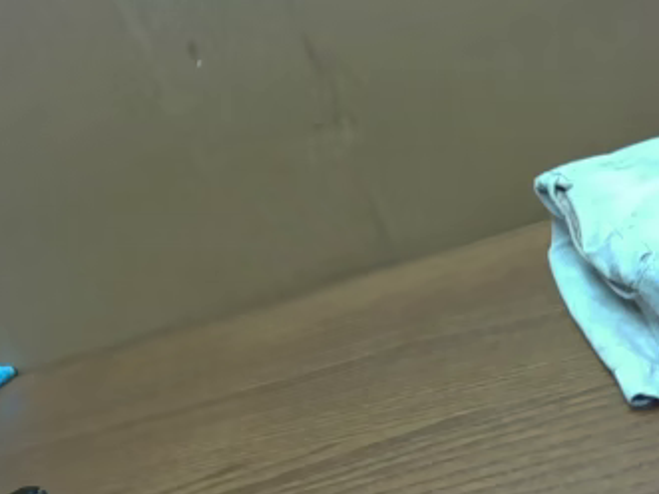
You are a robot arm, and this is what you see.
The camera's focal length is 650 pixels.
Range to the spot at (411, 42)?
57 cm.
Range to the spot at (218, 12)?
58 cm.
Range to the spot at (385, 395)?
45 cm.
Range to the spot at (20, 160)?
67 cm.
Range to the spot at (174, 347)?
68 cm.
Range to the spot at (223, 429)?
49 cm.
